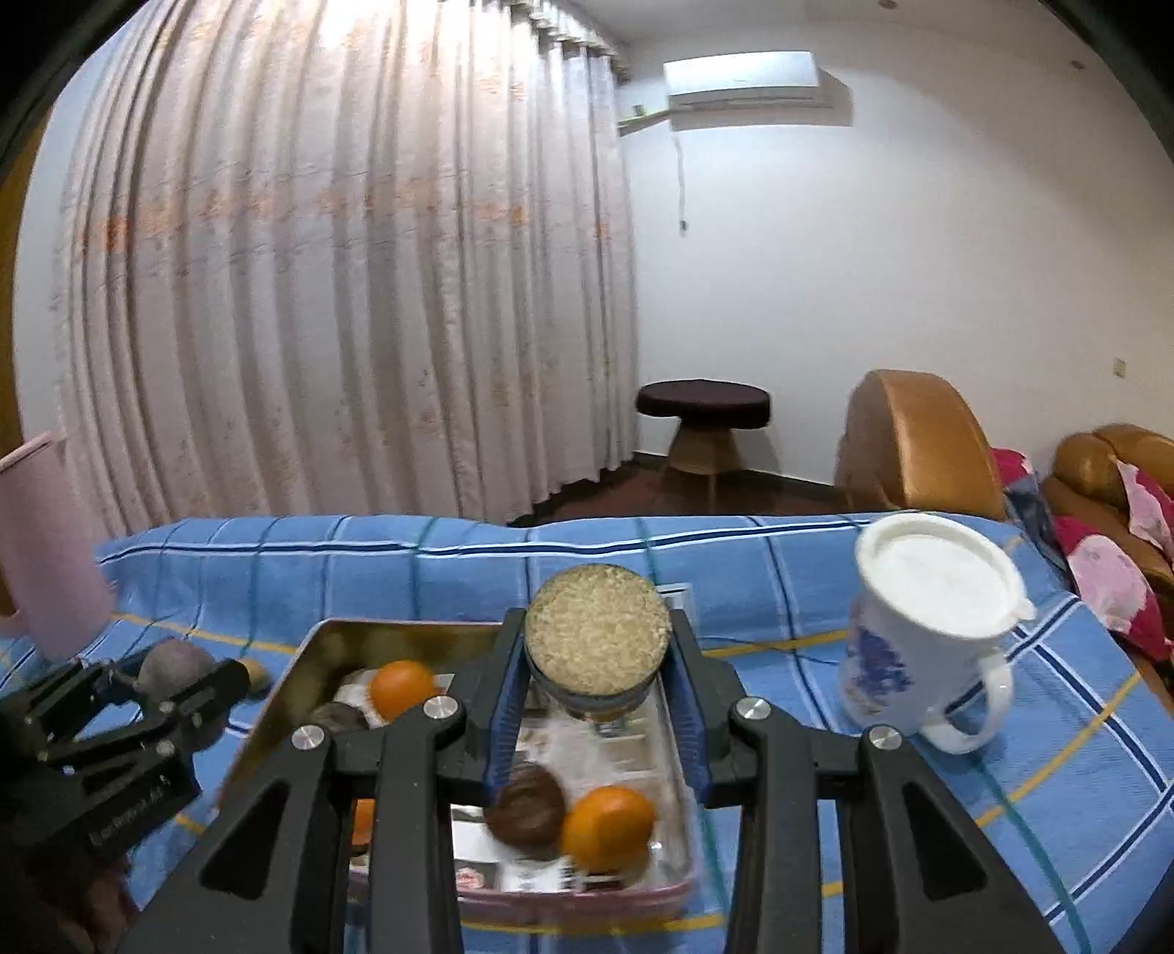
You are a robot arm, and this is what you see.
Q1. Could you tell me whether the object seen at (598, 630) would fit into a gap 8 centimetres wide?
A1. Yes.

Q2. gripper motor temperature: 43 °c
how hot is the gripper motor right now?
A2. the gripper motor is at 43 °c.

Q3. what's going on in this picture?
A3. a gripper is holding a round thing with a tan, speckled top over a tray of fruit on a table with a blue checked cloth, in a room with long curtains and brown leather seats.

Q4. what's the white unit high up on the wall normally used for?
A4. it's an air conditioner, so it's for cooling the room.

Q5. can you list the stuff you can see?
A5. there's a gripper, a tray with oranges and dark round things, a white lidded mug, a pink jug-like thing, a blue checked cloth, curtains, a stool, an air conditioner and brown leather seats.

